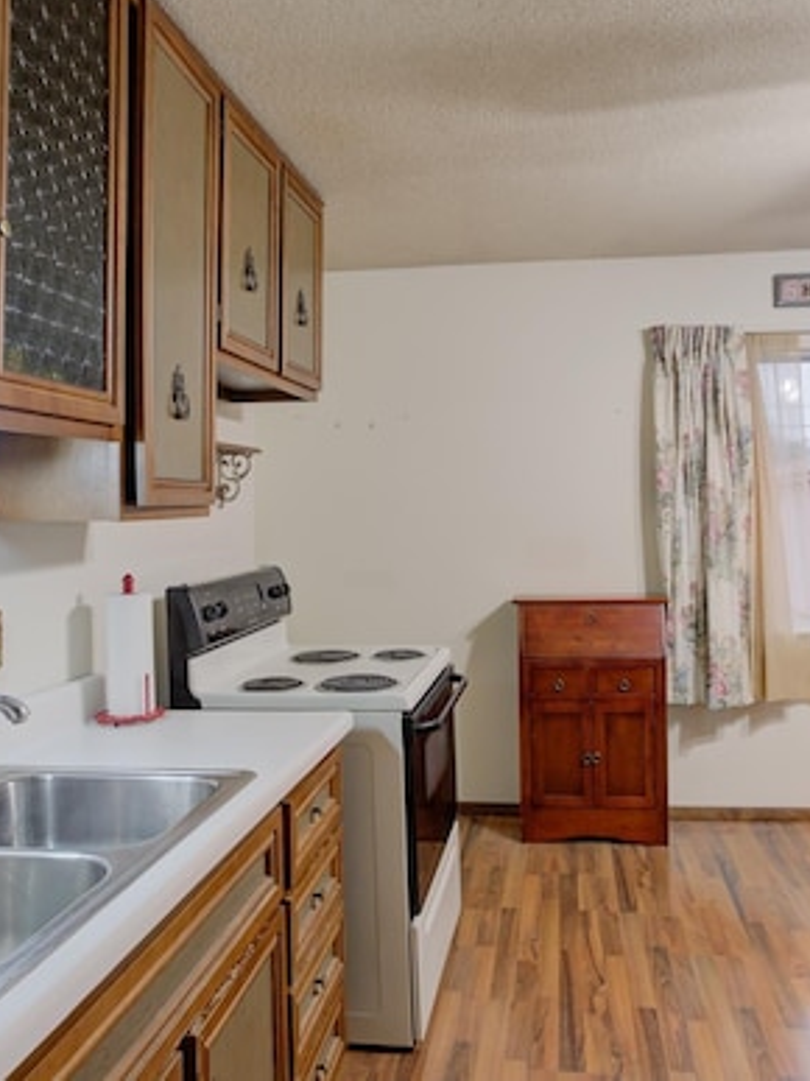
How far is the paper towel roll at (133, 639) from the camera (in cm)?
213.1
